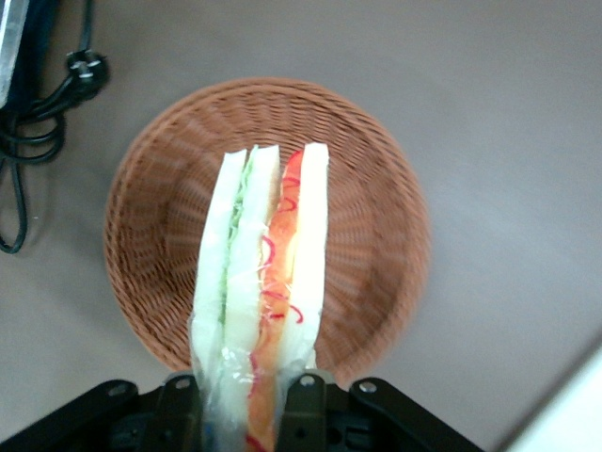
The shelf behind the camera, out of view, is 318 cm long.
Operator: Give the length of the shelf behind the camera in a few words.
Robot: 318 cm
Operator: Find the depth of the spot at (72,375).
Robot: 40.7 cm
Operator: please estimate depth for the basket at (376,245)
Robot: 35.7 cm
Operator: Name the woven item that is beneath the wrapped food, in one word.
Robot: Basket
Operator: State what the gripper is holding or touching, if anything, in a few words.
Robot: A sandwich in clear wrapping
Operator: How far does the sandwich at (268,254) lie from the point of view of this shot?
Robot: 12.8 cm
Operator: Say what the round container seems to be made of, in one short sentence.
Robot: It seems to be made of woven wicker.
